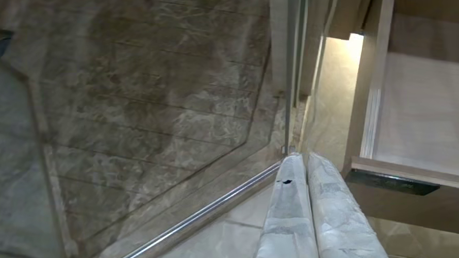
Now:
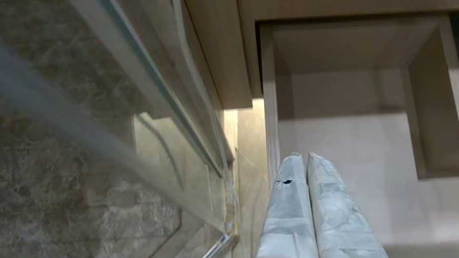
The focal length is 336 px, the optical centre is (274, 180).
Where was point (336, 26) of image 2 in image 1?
out of view
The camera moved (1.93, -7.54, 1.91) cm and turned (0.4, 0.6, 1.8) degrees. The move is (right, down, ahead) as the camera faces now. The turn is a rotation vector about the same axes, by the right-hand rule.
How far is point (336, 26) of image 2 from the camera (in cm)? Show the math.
Match in image 1: out of view, so can't triangulate
Estimated depth ≈ 47.1 cm
